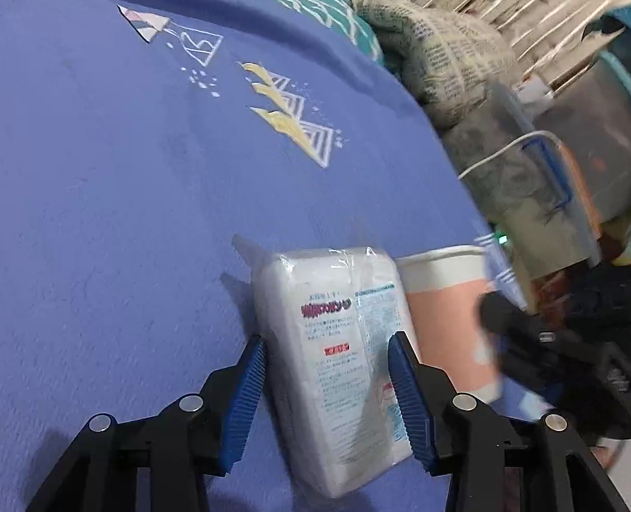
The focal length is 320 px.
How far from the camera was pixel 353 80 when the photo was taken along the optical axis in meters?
0.418

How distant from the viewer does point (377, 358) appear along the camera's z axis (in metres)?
0.125

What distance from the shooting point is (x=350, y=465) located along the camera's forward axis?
10.3 cm

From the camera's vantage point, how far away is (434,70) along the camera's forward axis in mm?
584

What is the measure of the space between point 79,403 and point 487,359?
0.604ft

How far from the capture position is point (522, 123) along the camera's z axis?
0.514 meters

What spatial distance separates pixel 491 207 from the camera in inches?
24.84

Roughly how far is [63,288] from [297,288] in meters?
0.092

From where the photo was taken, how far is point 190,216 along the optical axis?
14.8 cm

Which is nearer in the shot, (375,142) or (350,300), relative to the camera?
(350,300)

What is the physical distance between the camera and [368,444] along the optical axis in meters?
0.109

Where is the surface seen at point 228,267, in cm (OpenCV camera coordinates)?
(-4.2, 0.5, 14.8)

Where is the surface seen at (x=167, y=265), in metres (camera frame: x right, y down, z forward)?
(-0.064, 0.004, 0.128)

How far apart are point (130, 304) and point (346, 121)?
0.300 m

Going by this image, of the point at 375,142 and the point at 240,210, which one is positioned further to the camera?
the point at 375,142

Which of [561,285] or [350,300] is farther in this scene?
[561,285]

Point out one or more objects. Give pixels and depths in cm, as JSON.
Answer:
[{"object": "blue blanket", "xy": [76, 228], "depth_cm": 10.7}, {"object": "white plastic-wrapped tissue pack", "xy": [337, 385], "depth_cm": 11.1}]

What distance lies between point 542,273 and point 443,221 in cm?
45.1
